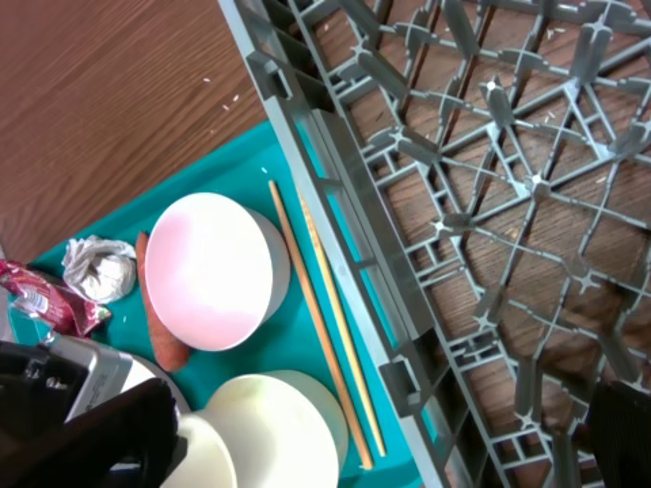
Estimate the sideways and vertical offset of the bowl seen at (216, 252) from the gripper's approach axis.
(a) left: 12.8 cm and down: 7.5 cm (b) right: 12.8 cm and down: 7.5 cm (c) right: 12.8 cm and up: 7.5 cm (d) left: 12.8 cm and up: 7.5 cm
a

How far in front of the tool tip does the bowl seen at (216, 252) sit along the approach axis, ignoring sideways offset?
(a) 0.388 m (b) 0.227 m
b

